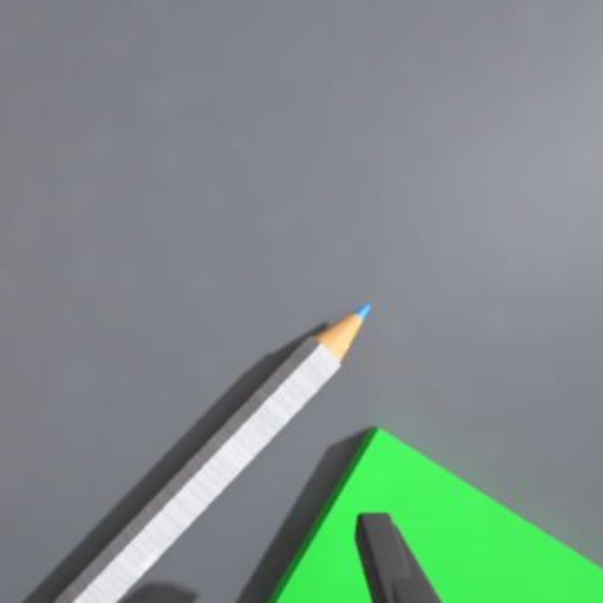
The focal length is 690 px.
Q: In the gripper's camera frame: up or down to point at pixel (178, 570)?
A: down
Q: Is the pencil leftwards compared to the claw? Answer yes or no.
A: No
Q: Is pixel (178, 570) beyond where the jaws end up after a 2 centimeters advance along their pointing direction? Answer yes or no.
A: No
Q: Figure out the distance from the fingertips to pixel (61, 233). (in centimetres) Digits only.
A: 6.7
Q: For alignment with pixel (178, 570), what lateral step should the arm take in centimetres? Digits only. Positive means right.
A: 0.7
Q: What's the distance from my viewpoint to the pencil in centimetres? Digits only.
A: 14.8
